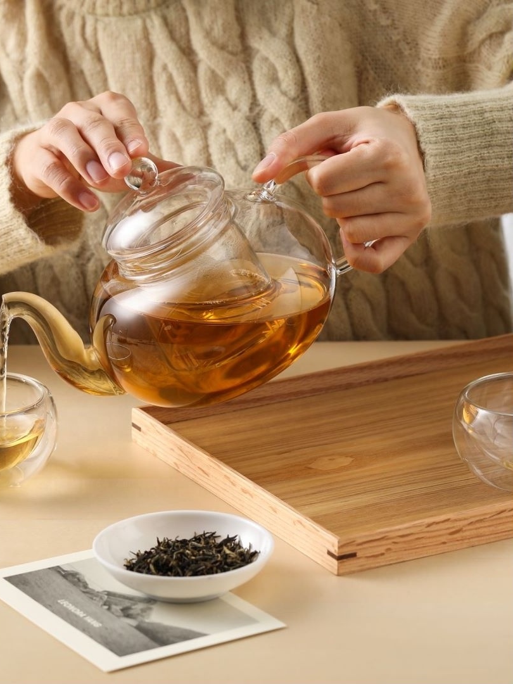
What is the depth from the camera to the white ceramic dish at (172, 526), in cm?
139.4
